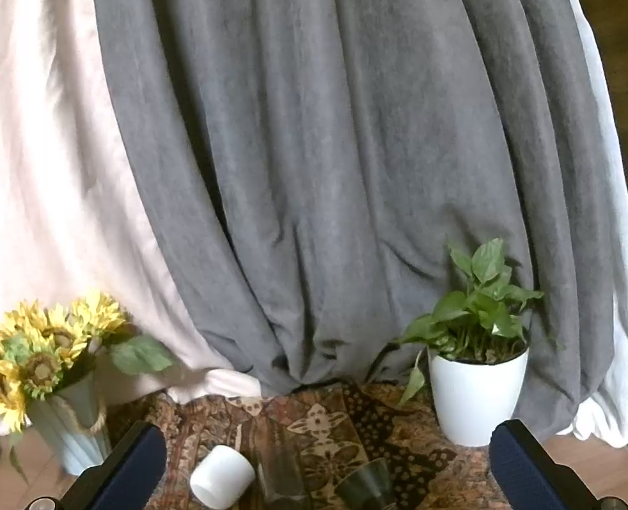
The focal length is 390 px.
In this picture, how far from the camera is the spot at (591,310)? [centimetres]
38.7 centimeters or so.

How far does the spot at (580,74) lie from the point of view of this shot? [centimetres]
Somewhere near 33.0 centimeters.

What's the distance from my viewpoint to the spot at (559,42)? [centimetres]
Looks like 32.4 centimeters.

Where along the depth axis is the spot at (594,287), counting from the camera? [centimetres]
Around 38.1 centimeters.

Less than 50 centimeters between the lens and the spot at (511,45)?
yes

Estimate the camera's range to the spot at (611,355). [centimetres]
Somewhere near 38.5 centimeters.

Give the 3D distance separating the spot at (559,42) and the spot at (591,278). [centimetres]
Estimated: 27.2 centimeters.

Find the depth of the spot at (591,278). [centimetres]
About 38.1 centimeters from the camera.

